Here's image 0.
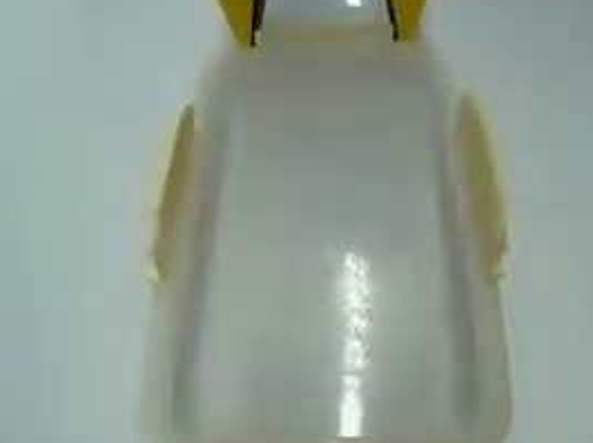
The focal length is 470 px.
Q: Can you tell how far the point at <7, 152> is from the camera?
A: 24.1cm
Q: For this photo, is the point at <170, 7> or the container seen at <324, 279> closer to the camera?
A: the container seen at <324, 279>
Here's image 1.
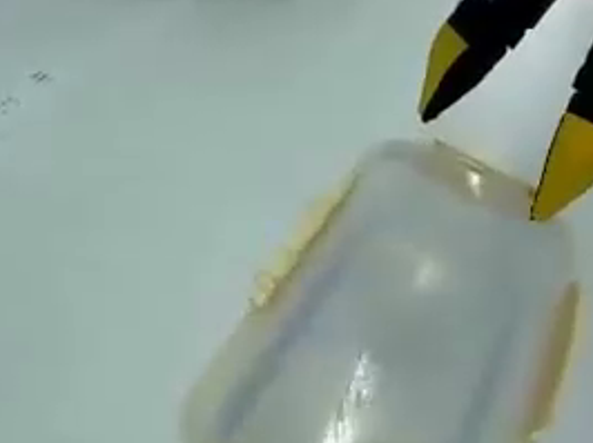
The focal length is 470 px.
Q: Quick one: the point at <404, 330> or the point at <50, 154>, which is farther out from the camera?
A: the point at <50, 154>
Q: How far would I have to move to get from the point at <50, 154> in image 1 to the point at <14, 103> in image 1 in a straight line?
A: 9.6cm
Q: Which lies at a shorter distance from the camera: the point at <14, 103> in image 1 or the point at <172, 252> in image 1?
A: the point at <172, 252> in image 1
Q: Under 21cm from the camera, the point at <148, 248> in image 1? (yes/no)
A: no
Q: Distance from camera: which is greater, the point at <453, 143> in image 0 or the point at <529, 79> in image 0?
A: the point at <529, 79> in image 0
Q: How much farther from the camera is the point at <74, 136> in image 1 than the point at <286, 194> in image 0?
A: 14.8cm
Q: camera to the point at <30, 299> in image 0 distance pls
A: 18.8cm
